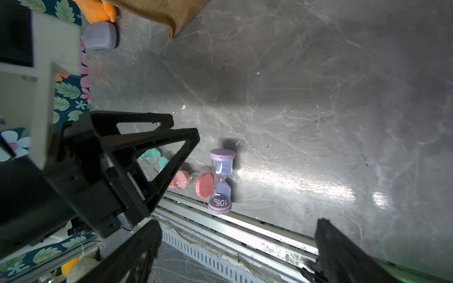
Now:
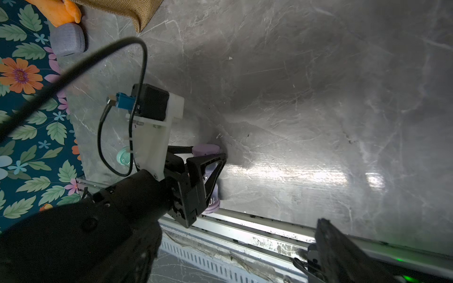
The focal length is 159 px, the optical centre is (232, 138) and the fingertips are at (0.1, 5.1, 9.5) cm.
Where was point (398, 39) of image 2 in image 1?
[422, 77]
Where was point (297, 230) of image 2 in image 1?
[307, 242]
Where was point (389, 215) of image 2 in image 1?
[399, 238]
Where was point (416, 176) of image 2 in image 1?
[429, 205]
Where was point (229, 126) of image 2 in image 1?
[250, 135]
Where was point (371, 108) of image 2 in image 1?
[391, 136]
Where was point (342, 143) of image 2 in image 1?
[359, 165]
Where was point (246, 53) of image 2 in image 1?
[274, 70]
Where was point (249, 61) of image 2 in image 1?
[276, 79]
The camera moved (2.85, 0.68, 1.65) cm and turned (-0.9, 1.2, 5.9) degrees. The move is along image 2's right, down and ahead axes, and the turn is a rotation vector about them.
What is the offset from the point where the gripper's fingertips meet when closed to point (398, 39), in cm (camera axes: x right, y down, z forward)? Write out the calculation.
Match in image 1: (422, 77)
Lens distortion: small, but non-square pixels can throw off triangulation
Depth ≈ 14.9 cm
Right of the camera ≈ 15.7 cm
Down from the camera ≈ -8.7 cm
From the fingertips = (right, down, depth) - fingertips = (15.7, -8.7, 14.9) - (0.1, 5.1, 9.5) = (15.6, -13.8, 5.4) cm
Between the fingers? no
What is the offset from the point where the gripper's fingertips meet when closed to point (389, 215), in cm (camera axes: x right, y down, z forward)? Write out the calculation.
Match in image 1: (399, 238)
Lens distortion: small, but non-square pixels can throw off triangulation
Depth ≈ 17.4 cm
Right of the camera ≈ 17.2 cm
Down from the camera ≈ 8.0 cm
From the fingertips = (right, down, depth) - fingertips = (17.2, 8.0, 17.4) - (0.1, 5.1, 9.5) = (17.1, 2.9, 7.9) cm
Between the fingers? no
